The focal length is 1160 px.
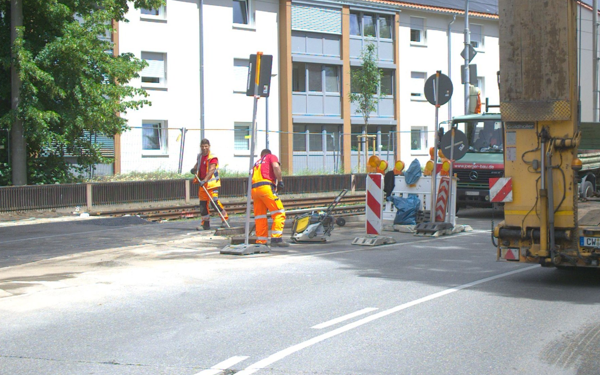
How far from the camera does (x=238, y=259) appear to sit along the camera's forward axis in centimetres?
1638

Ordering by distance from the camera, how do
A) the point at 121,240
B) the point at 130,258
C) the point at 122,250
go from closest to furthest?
1. the point at 130,258
2. the point at 122,250
3. the point at 121,240

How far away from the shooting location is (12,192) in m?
26.7

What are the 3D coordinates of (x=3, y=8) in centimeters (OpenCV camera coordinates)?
(-821, -493, 3205)

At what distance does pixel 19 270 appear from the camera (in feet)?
48.2

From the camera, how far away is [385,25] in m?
53.0

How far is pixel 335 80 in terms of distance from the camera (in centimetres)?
5064

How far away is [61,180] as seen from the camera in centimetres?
3128

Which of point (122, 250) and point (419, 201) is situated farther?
point (419, 201)

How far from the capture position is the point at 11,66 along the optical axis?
31934mm

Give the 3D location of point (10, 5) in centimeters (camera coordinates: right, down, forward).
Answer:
(-804, -501, 3213)

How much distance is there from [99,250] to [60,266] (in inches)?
84.2

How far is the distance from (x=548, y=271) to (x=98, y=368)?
247 inches

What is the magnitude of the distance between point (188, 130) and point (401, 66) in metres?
12.7

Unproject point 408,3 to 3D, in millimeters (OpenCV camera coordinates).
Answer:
(5037, -8507, 53868)

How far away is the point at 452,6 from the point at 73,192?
3230 centimetres

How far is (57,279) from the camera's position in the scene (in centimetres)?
1369

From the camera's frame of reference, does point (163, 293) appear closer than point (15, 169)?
Yes

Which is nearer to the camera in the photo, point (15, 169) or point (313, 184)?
point (15, 169)

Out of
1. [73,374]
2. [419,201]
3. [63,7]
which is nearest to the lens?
[73,374]

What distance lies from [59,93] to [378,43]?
2478 cm

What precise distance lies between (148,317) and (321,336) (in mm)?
1917

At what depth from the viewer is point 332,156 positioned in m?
50.6
